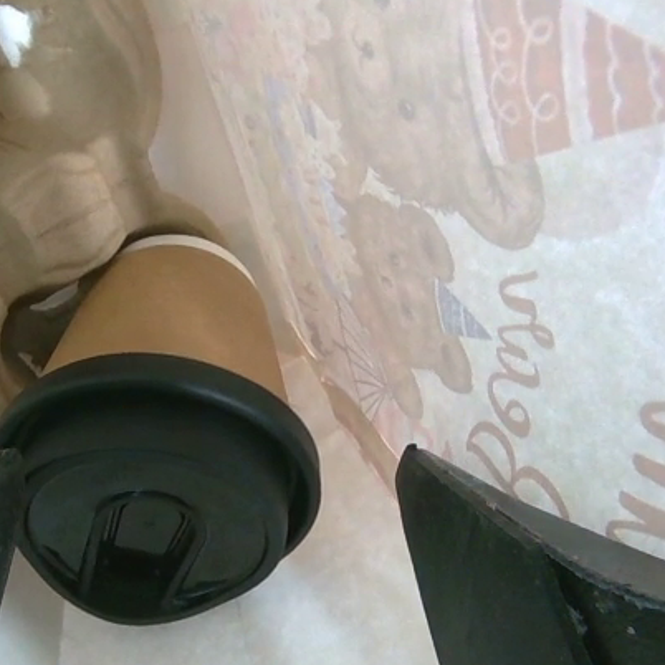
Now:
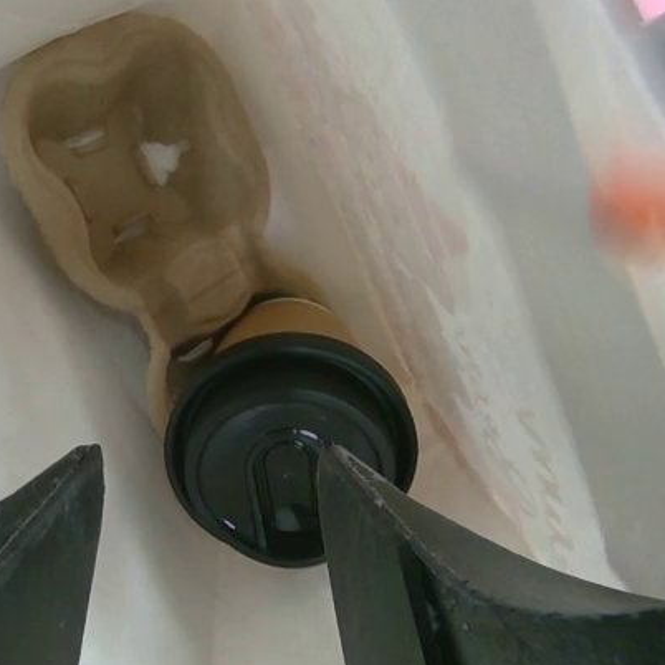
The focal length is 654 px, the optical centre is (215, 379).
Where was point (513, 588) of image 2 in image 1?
on the gripper
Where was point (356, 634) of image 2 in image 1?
on the gripper
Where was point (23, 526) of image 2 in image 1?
on the gripper
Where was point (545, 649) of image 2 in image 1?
on the gripper
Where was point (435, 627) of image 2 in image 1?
on the gripper
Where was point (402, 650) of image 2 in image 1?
on the gripper
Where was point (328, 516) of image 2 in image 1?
on the gripper
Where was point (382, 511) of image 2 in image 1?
on the gripper
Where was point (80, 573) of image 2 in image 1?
on the gripper
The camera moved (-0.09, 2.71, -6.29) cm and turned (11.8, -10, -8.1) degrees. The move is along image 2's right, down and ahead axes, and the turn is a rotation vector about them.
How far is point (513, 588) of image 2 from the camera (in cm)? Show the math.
Same point in image 1: it moves with the camera, so can't triangulate
Estimated depth: about 6.9 cm
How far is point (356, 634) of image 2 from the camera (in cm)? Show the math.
Same point in image 1: it moves with the camera, so can't triangulate
Estimated depth: about 11.1 cm
